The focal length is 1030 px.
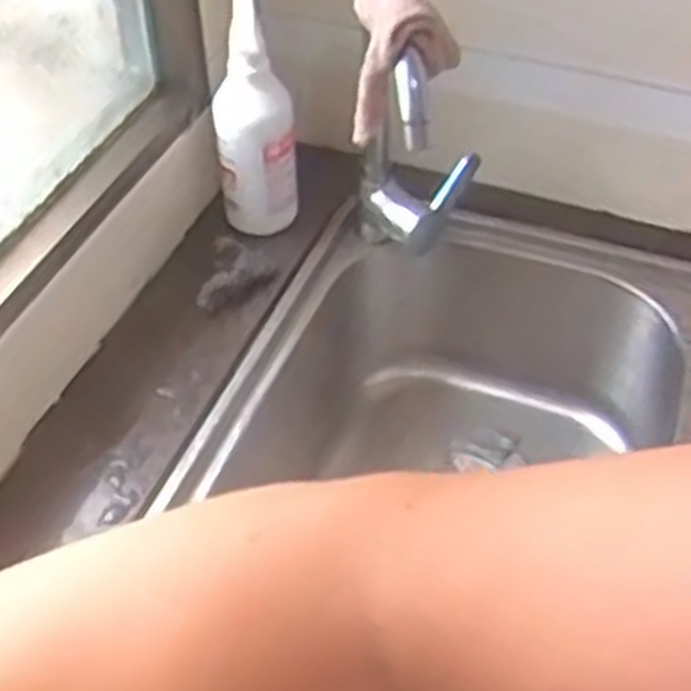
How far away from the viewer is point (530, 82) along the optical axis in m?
0.94

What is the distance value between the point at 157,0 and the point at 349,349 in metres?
0.41

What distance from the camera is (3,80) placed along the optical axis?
985 millimetres

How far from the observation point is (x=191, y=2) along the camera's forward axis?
0.84 m

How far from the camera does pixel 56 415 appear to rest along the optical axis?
0.83m

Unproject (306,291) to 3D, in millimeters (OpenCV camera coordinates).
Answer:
(-37, -50, 941)

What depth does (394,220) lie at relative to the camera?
95.3 cm

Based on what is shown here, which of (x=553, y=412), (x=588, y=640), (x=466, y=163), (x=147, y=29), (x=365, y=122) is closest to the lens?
(x=588, y=640)

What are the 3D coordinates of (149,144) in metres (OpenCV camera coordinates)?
(-0.179, -0.182, 0.917)

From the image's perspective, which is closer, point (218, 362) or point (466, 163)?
point (218, 362)

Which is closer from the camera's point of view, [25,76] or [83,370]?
[83,370]

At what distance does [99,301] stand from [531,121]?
0.44 m

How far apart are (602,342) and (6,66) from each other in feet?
2.11

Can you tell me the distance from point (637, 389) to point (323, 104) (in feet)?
1.39

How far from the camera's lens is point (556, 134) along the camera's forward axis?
972 millimetres

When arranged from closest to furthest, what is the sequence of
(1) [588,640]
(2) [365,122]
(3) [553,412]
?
1. (1) [588,640]
2. (2) [365,122]
3. (3) [553,412]

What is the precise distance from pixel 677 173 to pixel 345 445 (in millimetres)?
449

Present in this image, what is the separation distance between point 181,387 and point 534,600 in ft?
2.15

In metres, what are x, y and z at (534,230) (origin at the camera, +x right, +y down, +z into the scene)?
(0.185, -0.113, 1.003)

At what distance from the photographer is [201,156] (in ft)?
3.09

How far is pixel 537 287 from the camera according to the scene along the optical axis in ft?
3.29

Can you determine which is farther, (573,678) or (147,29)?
(147,29)

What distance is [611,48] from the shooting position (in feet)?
2.91
